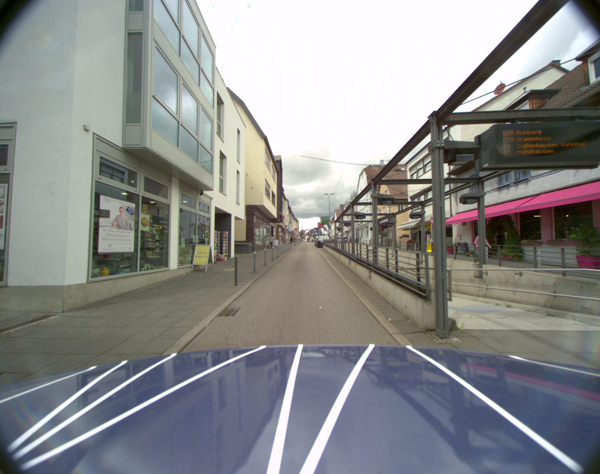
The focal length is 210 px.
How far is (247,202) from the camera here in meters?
19.5

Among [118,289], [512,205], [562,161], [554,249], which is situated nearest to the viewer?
[562,161]

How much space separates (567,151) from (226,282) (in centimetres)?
829

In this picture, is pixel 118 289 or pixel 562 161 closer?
pixel 562 161

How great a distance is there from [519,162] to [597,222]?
1106 cm

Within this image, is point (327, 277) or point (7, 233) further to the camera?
point (327, 277)

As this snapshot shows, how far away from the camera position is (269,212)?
23.0 metres

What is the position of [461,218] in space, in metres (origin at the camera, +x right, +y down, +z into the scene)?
(11.06, -1.45, 14.57)

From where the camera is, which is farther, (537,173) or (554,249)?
(554,249)

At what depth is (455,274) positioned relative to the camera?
6.71 meters

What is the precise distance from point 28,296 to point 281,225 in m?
33.1

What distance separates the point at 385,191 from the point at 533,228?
18663mm

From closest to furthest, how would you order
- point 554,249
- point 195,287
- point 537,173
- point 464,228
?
1. point 537,173
2. point 195,287
3. point 554,249
4. point 464,228

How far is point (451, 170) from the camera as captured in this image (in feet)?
10.00

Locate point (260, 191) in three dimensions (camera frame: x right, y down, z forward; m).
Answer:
(-3.77, -4.45, 19.54)

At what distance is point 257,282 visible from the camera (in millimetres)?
7856

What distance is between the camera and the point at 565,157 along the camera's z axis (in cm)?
274

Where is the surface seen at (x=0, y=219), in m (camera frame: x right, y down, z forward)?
(-6.04, -0.41, 4.23)

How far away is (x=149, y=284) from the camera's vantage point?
6.52 meters

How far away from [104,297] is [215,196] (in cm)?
722

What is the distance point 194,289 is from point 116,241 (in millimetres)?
2378

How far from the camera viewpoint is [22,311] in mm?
4122

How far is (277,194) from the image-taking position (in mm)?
28480
